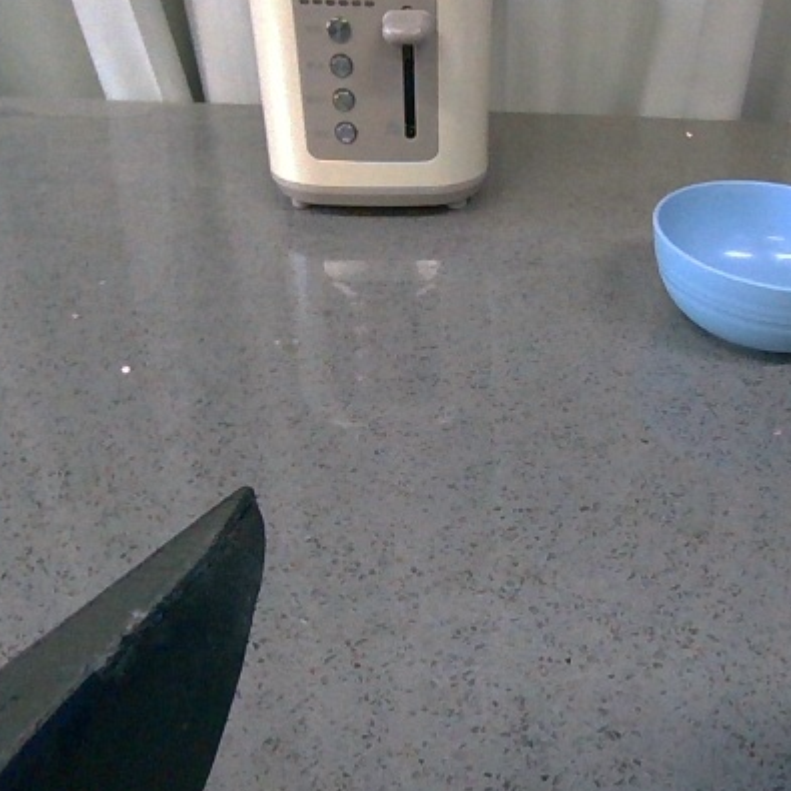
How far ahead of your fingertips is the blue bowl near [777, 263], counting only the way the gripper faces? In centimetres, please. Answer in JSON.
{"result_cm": 36.1}
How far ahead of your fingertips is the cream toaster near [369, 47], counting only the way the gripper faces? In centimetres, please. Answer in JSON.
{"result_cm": 43.0}
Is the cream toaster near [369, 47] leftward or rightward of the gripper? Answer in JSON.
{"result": "left"}
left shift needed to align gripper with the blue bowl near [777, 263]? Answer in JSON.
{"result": false}
